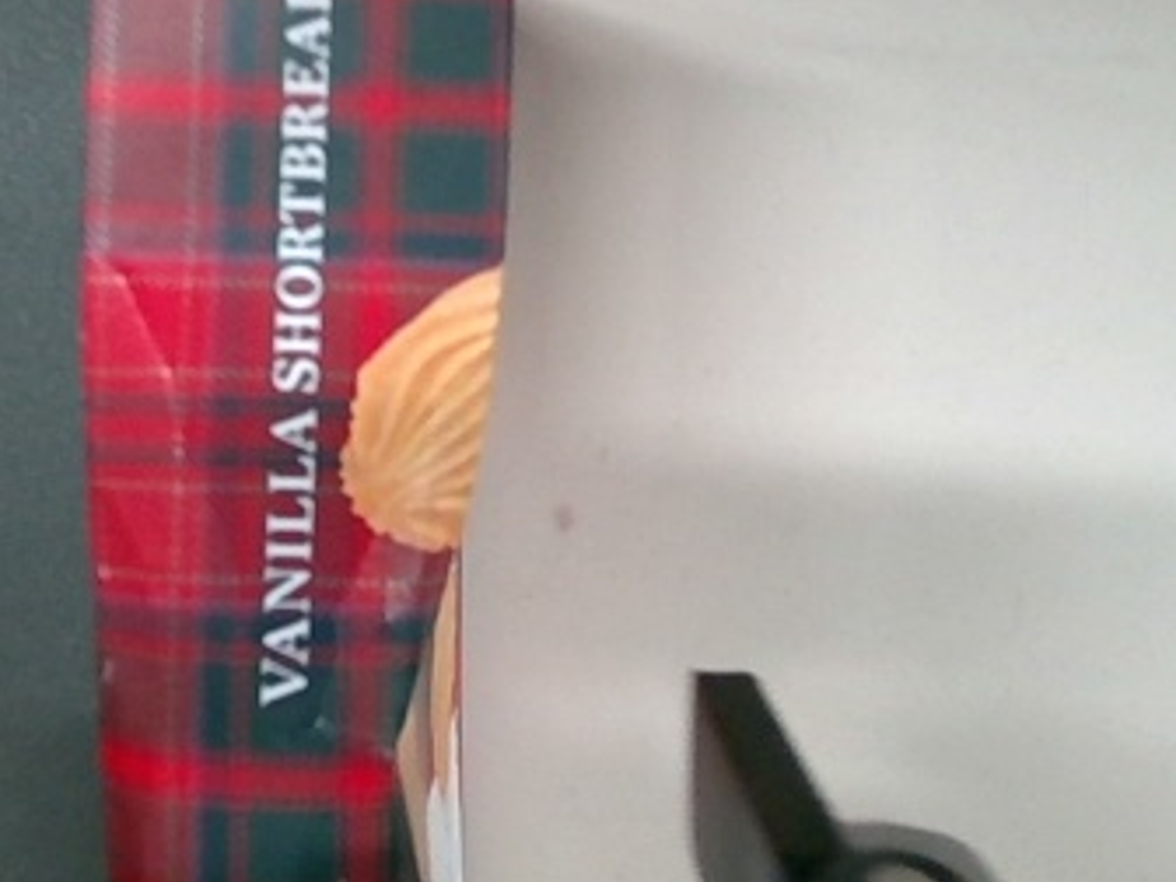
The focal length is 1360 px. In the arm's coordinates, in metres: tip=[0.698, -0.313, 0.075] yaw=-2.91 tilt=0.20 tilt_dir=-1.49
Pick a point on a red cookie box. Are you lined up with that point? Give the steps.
Red cookie box: pixel (285, 379)
Spot straight below the gripper: (301, 691)
Gap right in the image ≈ 0.000 m
Gap up in the image ≈ 0.039 m
Image right, in the arm's axes = (cos(yaw), sin(yaw)) = (cos(-2.91), sin(-2.91)) = (-0.973, -0.230)
Image up, in the arm's axes = (-sin(yaw), cos(yaw)) = (0.230, -0.973)
Move = gap right · image right + gap up · image up = 0.000 · (-0.973, -0.230) + 0.039 · (0.230, -0.973) = (0.009, -0.038) m
New position = tip + move = (0.698, -0.313) + (0.009, -0.038) = (0.707, -0.351) m
Distance to move = √(0.009² + (-0.038)²) = 0.039 m
Lined up (within 0.02 m)? 0.039 ≥ 0.02, so no
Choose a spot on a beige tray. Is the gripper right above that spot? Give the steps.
Beige tray: pixel (1023, 274)
Spot straight below the gripper: (301, 691)
Gap right in the image ≈ 0.117 m
Gap up in the image ≈ 0.051 m
Image right, in the arm's axes = (cos(yaw), sin(yaw)) = (cos(-2.91), sin(-2.91)) = (-0.973, -0.230)
Image up, in the arm's axes = (-sin(yaw), cos(yaw)) = (0.230, -0.973)
Move = gap right · image right + gap up · image up = 0.117 · (-0.973, -0.230) + 0.051 · (0.230, -0.973) = (-0.102, -0.077) m
New position = tip + move = (0.698, -0.313) + (-0.102, -0.077) = (0.596, -0.390) m
Distance to move = √((-0.102)² + (-0.077)²) = 0.128 m
Lined up (within 0.02 m)? 0.128 ≥ 0.02, so no
